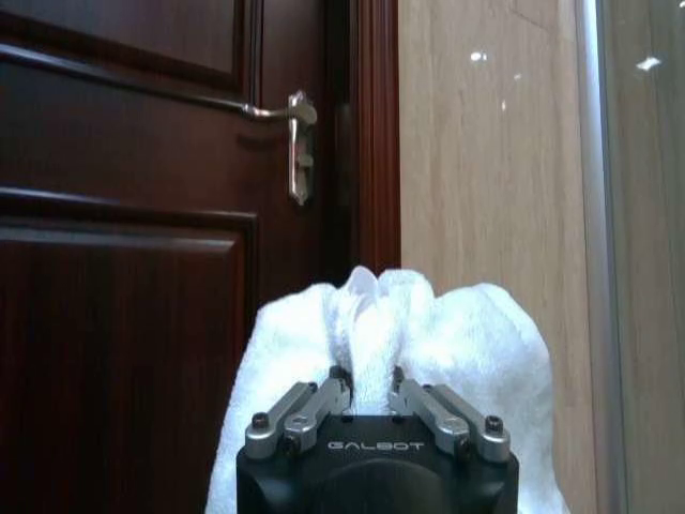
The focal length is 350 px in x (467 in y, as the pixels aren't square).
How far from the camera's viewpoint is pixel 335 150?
0.598 meters

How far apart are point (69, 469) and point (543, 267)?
809 mm

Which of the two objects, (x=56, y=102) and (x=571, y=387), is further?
(x=571, y=387)

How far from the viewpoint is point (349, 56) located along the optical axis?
1.878ft

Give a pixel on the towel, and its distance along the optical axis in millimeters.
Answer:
(450, 344), 226 millimeters

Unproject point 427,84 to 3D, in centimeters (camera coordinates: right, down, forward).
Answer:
(14.0, -22.9, 59.7)

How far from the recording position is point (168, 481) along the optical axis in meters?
0.497

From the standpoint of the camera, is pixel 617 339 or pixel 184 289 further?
pixel 617 339

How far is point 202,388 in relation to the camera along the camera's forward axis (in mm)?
519

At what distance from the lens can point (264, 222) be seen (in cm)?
56.4

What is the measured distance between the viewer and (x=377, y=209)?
0.525 m

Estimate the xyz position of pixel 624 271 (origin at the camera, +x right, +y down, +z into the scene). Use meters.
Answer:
(0.575, 0.014, 0.716)

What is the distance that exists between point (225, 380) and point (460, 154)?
484 millimetres

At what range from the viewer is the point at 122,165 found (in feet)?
1.589

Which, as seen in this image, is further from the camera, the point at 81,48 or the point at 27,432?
the point at 81,48

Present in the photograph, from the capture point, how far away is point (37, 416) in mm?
436

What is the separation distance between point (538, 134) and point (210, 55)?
62.9 cm

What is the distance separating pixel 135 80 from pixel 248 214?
20.9 cm
